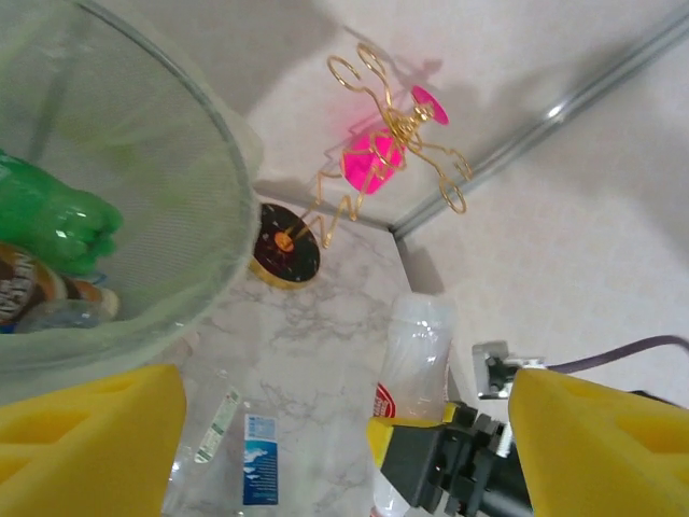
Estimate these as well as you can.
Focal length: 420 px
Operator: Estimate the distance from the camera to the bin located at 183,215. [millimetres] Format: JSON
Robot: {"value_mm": 347}
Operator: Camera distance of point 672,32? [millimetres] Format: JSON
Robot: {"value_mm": 669}
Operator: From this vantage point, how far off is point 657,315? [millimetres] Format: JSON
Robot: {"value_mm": 644}
